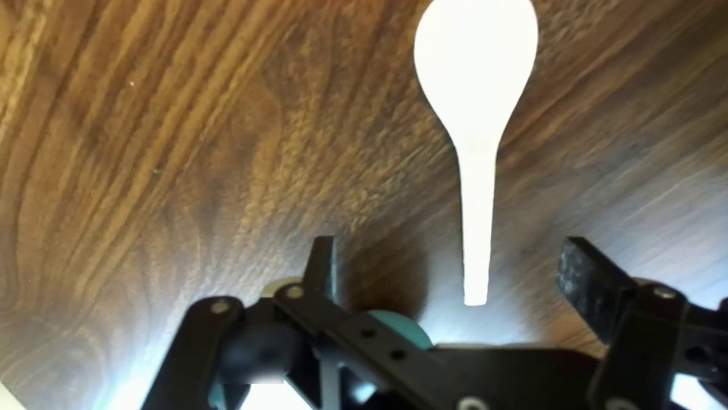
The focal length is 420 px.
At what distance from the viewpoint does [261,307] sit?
0.116 metres

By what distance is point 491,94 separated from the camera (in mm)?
148

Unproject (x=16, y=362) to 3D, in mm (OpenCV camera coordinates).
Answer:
(-233, 103, 277)

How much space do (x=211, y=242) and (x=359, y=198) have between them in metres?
0.078

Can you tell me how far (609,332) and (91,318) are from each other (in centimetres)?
26.3

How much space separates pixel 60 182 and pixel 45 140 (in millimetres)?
21

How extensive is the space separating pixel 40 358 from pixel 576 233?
33.0cm

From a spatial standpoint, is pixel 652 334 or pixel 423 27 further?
pixel 423 27

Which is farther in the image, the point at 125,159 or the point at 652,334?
the point at 125,159

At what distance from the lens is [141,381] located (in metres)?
0.279

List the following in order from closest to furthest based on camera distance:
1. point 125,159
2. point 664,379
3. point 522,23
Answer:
1. point 664,379
2. point 522,23
3. point 125,159

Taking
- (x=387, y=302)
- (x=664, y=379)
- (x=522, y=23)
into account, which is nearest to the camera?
(x=664, y=379)

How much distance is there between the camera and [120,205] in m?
0.193

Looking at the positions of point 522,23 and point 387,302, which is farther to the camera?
point 387,302

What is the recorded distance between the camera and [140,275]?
0.718 ft

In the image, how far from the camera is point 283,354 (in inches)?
4.54

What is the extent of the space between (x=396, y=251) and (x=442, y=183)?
0.042m

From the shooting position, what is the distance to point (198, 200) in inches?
7.40

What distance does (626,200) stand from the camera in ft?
0.567

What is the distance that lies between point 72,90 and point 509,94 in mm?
165

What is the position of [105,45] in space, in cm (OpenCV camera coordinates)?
(-9.5, -5.8, 15.1)

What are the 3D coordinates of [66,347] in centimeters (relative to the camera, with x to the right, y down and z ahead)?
(-18.9, 8.8, 26.2)

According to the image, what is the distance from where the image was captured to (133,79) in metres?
0.157
